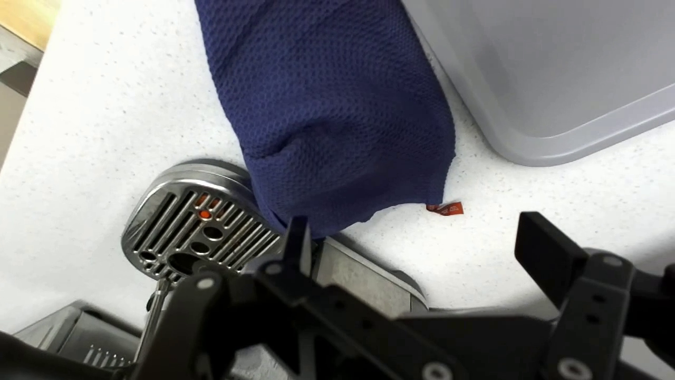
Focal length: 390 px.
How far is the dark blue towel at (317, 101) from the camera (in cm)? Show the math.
Physical span ≈ 14.8 cm
Edge pixels: (232, 126), (431, 68)
Span in the image = √((431 − 232)² + (126 − 68)²) = 207 px
Distance from the camera = focal length × physical span ÷ span in the image = 390 × 14.8 ÷ 207 = 27.9 cm
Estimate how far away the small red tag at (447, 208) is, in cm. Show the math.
Physical span ≈ 3.2 cm
Edge pixels: (429, 211), (462, 207)
Span in the image = √((462 − 429)² + (211 − 207)²) = 33 px
Distance from the camera = focal length × physical span ÷ span in the image = 390 × 3.2 ÷ 33 = 37.8 cm
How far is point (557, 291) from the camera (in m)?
0.132
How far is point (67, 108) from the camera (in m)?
0.349
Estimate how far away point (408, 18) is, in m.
0.262
